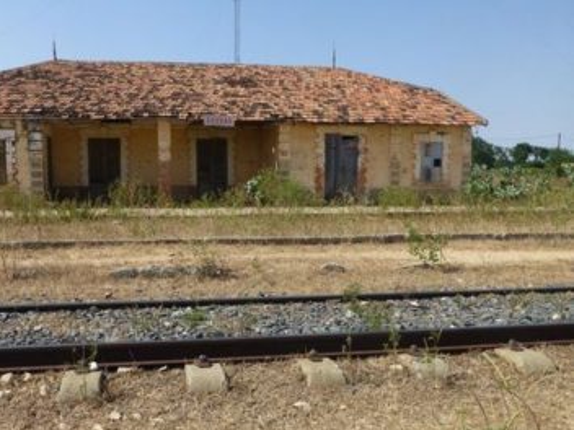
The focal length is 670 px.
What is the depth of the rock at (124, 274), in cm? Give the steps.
Endpoints: (110, 274), (139, 272)
Physical size ≈ 39.8 cm
Size in pixels = √((139 − 110)² + (274 − 272)²) = 29 px
Distance from the camera = focal length × physical size ÷ size in pixels = 670 × 39.8 ÷ 29 = 919.5 cm
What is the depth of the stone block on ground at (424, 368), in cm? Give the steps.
Endpoints: (400, 363), (449, 367)
Physical size ≈ 34.6 cm
Size in pixels = √((449 − 400)² + (367 − 363)²) = 49 px
Distance from the camera = focal length × physical size ÷ size in pixels = 670 × 34.6 ÷ 49 = 473.1 cm
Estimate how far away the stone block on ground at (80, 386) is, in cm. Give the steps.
Endpoints: (58, 387), (105, 387)
Physical size ≈ 29.5 cm
Size in pixels = 105 − 58 = 47 px
Distance from the camera = focal length × physical size ÷ size in pixels = 670 × 29.5 ÷ 47 = 420.5 cm
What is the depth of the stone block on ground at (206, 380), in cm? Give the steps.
Endpoints: (184, 378), (227, 378)
Physical size ≈ 28.0 cm
Size in pixels = 227 − 184 = 43 px
Distance from the camera = focal length × physical size ÷ size in pixels = 670 × 28.0 ÷ 43 = 436.3 cm
